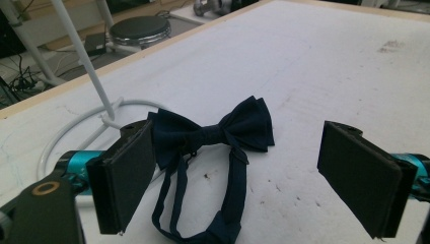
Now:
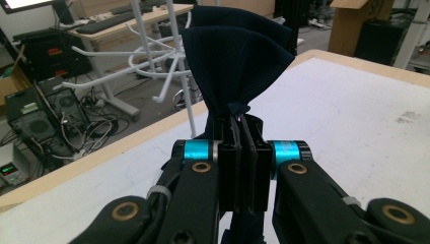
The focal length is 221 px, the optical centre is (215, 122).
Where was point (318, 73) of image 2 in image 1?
[283, 13]
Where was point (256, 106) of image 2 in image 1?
[205, 49]
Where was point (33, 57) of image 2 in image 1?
out of view
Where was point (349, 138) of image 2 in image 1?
[326, 73]
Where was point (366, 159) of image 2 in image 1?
[351, 93]
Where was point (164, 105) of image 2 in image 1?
hidden
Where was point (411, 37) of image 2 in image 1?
[367, 0]
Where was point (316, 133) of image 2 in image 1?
[285, 71]
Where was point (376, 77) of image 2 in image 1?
[348, 13]
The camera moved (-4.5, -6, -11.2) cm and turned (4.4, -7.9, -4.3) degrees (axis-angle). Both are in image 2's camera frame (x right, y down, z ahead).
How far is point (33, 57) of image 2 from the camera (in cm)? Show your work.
In image 1: out of view, so can't triangulate
Estimated depth: about 211.6 cm
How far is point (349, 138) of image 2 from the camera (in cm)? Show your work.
In image 1: (326, 73)
Lens distortion: small
With the camera's turn undone = (326, 73) rotated by (-4.4, 7.9, 4.3) degrees = (369, 97)
Parallax in y = 97 - 138 = -41 px
Pixels from centre = 97 - 122 = -25 px
Depth = (focal length * move down - pixels from centre * move ahead) / parallax = (221 * (-6) - (-25) * (-11.2)) / (-41) = (-1326 - 280) / (-41) = -1606 / (-41) = 39.2 cm
